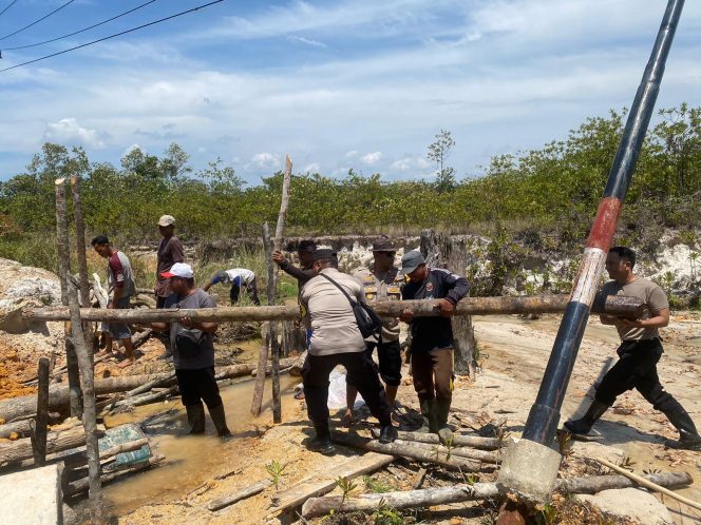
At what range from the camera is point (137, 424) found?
641cm

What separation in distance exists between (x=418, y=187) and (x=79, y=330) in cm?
3087

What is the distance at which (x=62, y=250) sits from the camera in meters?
4.75

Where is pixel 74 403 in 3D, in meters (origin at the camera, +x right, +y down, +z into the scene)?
(-3.01, 1.54, 5.95)

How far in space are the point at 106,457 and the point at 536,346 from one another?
277 inches

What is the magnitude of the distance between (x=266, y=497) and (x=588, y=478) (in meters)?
2.57

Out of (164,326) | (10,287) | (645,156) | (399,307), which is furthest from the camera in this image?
(645,156)

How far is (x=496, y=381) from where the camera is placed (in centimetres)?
738

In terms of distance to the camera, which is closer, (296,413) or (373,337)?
(373,337)

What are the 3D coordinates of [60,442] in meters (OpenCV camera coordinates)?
(-2.56, 1.59, 4.82)

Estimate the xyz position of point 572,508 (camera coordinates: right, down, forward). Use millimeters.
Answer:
(1608, 1783, 3951)

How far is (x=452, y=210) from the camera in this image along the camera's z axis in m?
17.0

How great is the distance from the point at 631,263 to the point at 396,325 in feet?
7.58

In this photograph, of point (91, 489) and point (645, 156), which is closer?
point (91, 489)

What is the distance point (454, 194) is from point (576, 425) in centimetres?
1416

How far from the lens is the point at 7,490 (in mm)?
3488

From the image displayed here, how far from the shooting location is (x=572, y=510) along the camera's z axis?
3939 millimetres

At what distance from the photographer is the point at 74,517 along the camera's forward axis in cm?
418

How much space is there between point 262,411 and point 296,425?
118 cm

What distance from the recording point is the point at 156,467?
5.60 meters

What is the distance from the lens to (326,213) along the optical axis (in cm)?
1983

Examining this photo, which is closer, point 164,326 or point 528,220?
point 164,326

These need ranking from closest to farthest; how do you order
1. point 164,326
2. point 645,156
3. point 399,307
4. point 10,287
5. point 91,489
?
1. point 91,489
2. point 399,307
3. point 164,326
4. point 10,287
5. point 645,156
